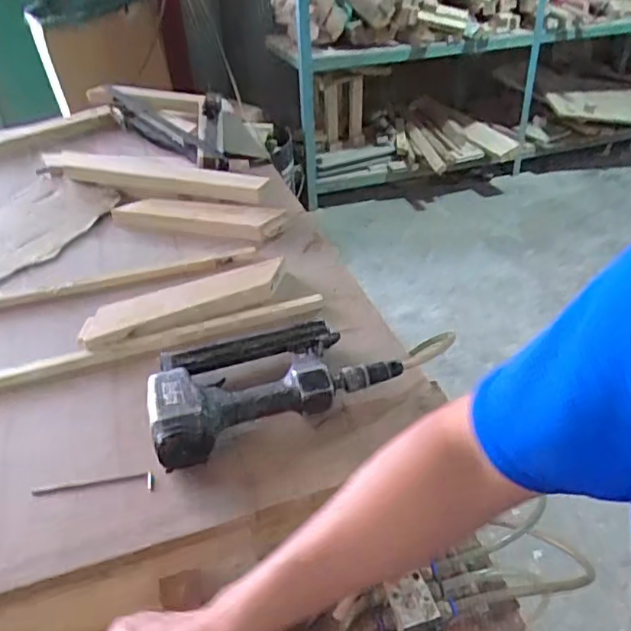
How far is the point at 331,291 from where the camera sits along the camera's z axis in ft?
2.824

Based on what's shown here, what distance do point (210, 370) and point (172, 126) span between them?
0.844 metres

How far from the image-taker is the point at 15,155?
4.456 ft

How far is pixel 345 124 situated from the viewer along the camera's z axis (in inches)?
102.00

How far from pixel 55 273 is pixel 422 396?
627mm

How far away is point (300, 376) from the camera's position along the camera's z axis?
2.091 ft

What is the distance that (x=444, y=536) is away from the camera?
413 millimetres

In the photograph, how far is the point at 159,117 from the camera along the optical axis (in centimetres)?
139.6

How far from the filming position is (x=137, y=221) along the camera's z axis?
101.5 cm

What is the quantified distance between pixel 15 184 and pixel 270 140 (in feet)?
5.125

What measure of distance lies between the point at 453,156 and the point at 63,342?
231.3cm

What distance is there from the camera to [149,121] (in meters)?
1.402

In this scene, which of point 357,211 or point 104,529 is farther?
point 357,211

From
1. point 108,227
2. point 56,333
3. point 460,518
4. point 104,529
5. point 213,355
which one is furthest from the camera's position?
point 108,227

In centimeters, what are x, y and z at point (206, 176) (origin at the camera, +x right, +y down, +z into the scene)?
(-19.3, -24.7, 105.3)

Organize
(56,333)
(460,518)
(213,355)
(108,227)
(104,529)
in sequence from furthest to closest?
1. (108,227)
2. (56,333)
3. (213,355)
4. (104,529)
5. (460,518)

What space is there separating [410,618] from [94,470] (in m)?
0.348

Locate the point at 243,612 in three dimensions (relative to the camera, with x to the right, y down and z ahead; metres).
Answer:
(-0.050, 0.207, 0.415)

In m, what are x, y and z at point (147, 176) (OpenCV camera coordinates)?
(-0.313, -0.259, 1.103)

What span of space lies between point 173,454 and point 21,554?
6.26 inches

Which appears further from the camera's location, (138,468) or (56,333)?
(56,333)

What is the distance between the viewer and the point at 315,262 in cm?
89.8

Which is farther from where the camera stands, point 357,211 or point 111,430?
point 357,211
